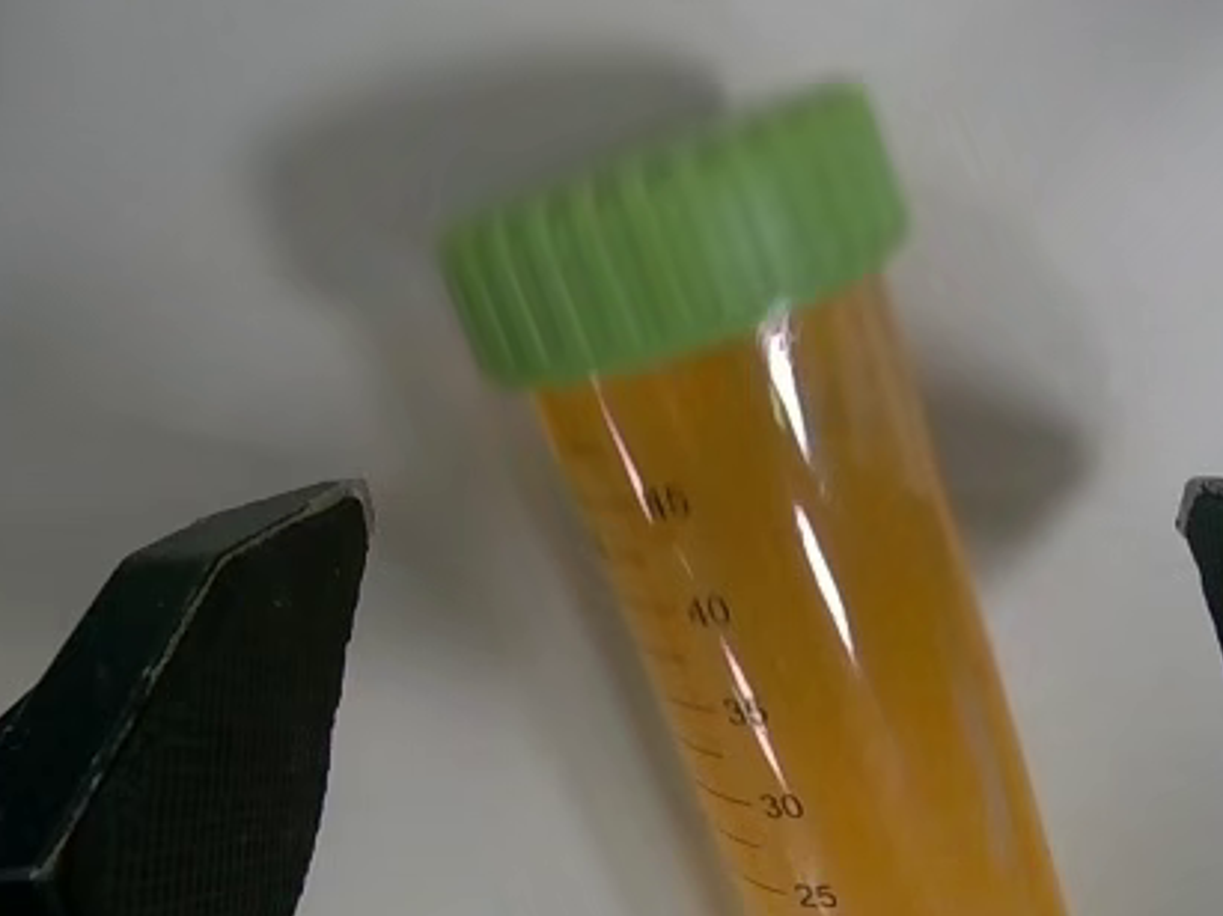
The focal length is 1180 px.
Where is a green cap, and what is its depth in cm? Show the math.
Location: (676, 245)
Edge pixels: (461, 323), (892, 167)
Apparent size = √((892 − 461)² + (323 − 167)²) = 458 px
Physical size ≈ 3.5 cm
Distance = focal length × physical size / apparent size = 1180 × 3.5 / 458 = 9.0 cm
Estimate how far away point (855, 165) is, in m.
0.087
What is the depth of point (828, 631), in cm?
9.1
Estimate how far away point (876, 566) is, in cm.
9.0
